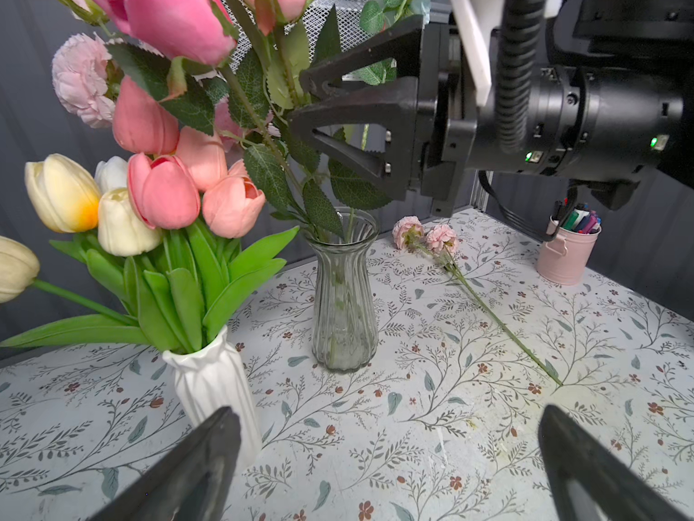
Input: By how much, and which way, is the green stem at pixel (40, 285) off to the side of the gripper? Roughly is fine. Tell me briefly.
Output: Estimate: 209 millimeters to the left.
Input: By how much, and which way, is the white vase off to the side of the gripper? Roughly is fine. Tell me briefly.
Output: Estimate: 156 millimeters to the left.
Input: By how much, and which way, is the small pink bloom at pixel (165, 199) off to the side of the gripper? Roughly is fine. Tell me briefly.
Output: Estimate: 132 millimeters to the left.
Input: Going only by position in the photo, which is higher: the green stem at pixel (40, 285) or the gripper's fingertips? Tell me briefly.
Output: The green stem at pixel (40, 285) is higher in the photo.
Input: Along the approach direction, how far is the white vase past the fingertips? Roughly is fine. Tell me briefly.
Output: The white vase: 132 millimeters.
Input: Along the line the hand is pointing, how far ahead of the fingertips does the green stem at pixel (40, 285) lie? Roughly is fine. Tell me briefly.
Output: Roughly 93 millimeters ahead of the tips.
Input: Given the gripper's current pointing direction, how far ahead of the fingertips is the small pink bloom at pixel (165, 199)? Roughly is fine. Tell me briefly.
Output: Roughly 113 millimeters ahead of the tips.
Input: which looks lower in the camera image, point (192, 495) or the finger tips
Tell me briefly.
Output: Point (192, 495) is lower in the camera image.
